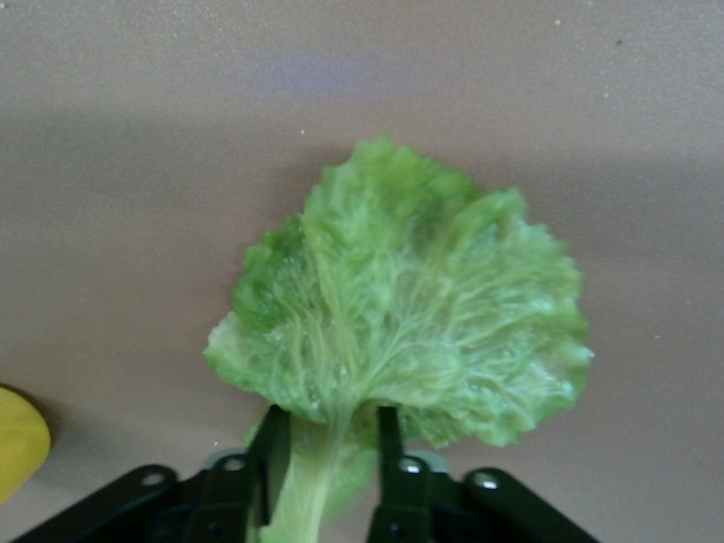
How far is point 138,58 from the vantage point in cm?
13.0

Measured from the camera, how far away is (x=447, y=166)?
135mm

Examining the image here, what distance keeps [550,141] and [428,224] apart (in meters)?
0.045

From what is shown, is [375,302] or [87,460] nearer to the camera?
[375,302]

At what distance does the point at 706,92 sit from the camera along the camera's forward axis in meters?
0.125

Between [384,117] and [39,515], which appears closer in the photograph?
[384,117]

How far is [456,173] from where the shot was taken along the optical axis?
13.4cm

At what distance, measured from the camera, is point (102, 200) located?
146 mm

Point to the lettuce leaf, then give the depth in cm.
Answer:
(407, 307), 13.4 cm

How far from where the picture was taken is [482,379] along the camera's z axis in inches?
5.61

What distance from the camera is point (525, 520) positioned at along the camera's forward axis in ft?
0.308

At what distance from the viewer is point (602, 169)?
0.134 meters

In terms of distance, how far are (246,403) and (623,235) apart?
0.149 m

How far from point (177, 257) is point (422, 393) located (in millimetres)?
95

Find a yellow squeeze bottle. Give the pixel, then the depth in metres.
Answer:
(18, 442), 0.169 metres

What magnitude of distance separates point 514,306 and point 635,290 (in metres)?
0.045

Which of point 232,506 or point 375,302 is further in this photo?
point 375,302

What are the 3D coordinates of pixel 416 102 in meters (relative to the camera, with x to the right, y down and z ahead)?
(0.015, -0.051, 0.130)

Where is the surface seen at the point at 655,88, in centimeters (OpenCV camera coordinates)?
(8.4, -5.3, 12.5)
